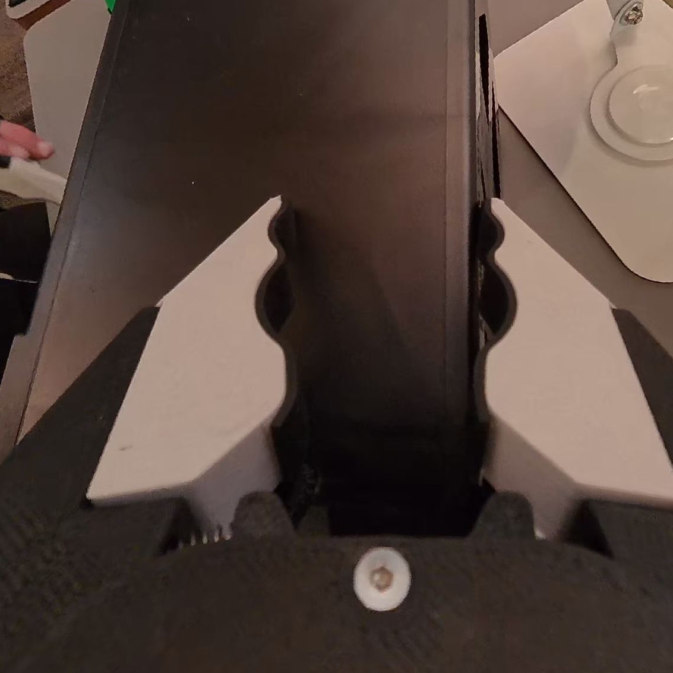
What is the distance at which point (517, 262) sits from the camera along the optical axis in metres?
0.10

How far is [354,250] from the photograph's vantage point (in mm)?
141

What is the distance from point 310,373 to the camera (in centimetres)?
14.1

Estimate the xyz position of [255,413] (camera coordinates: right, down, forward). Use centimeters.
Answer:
(-1.1, 1.0, 7.6)

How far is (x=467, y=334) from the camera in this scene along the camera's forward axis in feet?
0.41

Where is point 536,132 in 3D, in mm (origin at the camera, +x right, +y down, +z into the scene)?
(155, -159, 331)

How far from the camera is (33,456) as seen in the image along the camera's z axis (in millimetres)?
74

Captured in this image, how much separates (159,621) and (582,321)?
0.08m

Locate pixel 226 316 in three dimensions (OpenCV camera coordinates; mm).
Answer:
(-20, -5, 92)

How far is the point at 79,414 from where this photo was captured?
0.08 meters

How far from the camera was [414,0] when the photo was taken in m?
0.15

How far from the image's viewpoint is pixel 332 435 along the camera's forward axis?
13.5 centimetres

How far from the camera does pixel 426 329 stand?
0.426 ft
